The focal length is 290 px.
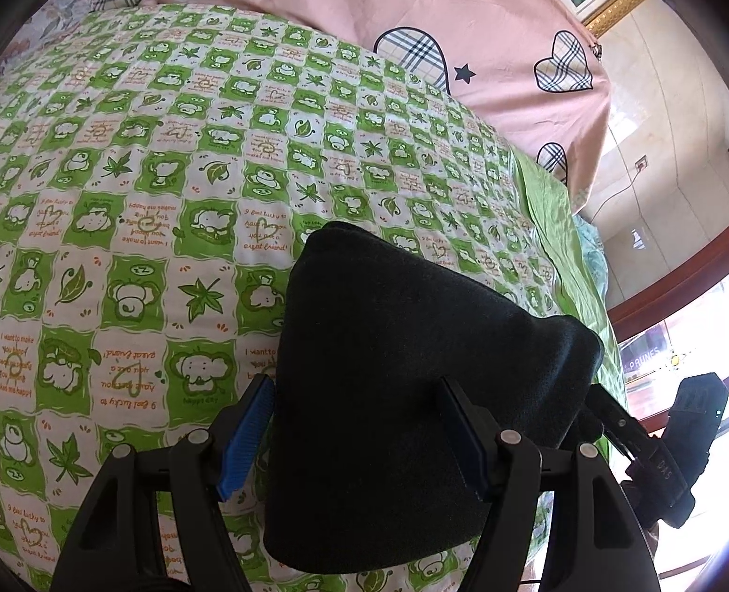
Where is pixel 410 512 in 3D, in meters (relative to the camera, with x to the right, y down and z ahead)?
(0.021, 0.092, 0.097)

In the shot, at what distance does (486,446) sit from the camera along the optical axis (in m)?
0.071

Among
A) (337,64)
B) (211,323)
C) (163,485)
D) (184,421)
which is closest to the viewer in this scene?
(163,485)

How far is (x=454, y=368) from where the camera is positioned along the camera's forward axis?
0.127 meters

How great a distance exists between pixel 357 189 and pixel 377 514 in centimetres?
25.5

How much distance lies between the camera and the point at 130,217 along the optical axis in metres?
0.133

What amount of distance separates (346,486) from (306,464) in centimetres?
1.8

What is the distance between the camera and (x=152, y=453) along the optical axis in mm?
61

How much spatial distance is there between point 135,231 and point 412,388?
0.180 m

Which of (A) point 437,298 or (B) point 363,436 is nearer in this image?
(B) point 363,436

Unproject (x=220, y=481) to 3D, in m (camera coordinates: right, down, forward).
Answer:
(-0.037, 0.048, 0.056)

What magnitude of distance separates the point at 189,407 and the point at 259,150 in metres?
0.206

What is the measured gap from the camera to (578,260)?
556 mm

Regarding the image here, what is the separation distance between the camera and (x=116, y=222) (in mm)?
126

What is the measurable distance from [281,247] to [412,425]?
0.139m

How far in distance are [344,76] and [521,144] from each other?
49.0 centimetres

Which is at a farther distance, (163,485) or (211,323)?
(211,323)

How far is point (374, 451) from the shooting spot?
0.104 metres

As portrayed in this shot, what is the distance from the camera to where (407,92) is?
1.198ft

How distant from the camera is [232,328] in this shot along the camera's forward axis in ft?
0.489

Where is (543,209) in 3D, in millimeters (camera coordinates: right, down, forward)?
(393, -190, 524)

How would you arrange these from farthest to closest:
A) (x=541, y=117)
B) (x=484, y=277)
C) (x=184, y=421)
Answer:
(x=541, y=117)
(x=484, y=277)
(x=184, y=421)

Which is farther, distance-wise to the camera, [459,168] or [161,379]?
[459,168]
